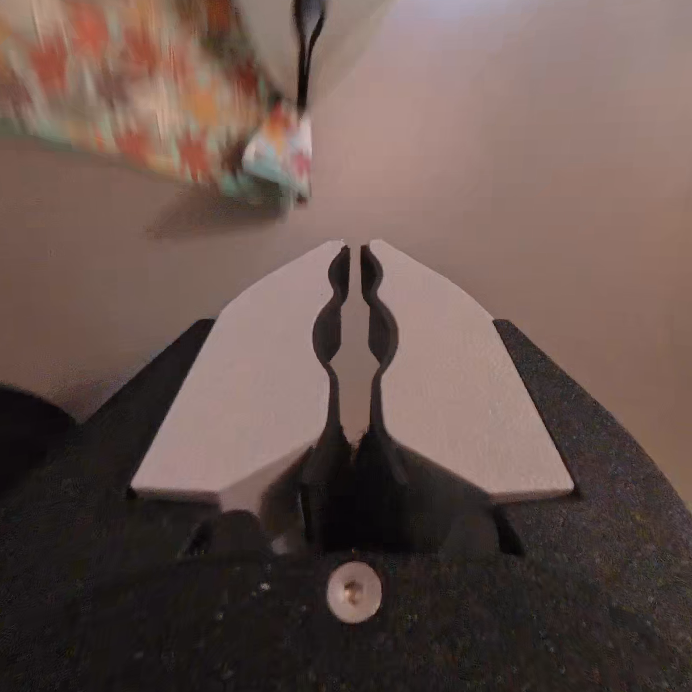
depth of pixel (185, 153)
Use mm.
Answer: 154 millimetres
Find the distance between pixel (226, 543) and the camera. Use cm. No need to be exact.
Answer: 6 centimetres
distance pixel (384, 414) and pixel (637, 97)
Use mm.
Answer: 309 millimetres
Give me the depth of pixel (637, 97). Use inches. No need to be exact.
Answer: 10 inches
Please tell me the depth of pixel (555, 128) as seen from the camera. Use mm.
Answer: 233 millimetres
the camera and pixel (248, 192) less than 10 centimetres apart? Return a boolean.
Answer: False
